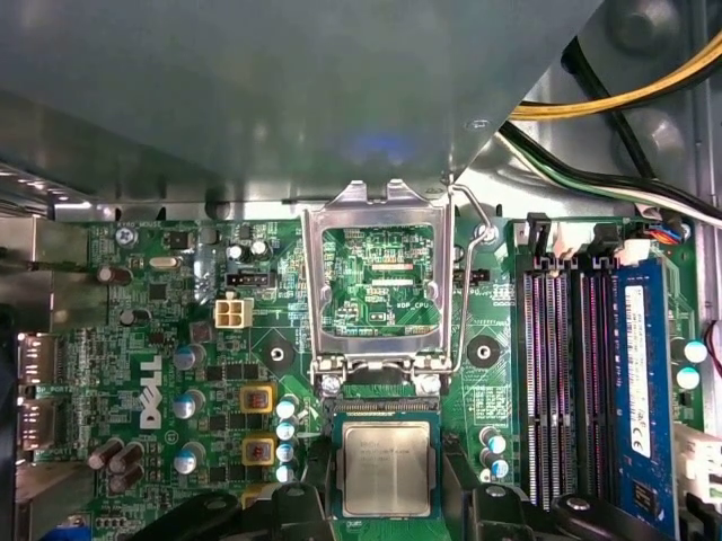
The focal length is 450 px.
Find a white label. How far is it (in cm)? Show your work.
Pixel: (633, 292)
Endpoints: (634, 286), (641, 454)
Span in pixels = √((641 - 634)² + (454 - 286)²) = 168 px
True span ≈ 5.4 cm
Distance from the camera = focal length × true span / span in pixels = 450 × 5.4 / 168 = 14.5 cm
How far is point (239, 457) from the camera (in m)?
0.161
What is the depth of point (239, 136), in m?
0.105
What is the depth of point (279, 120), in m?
0.096
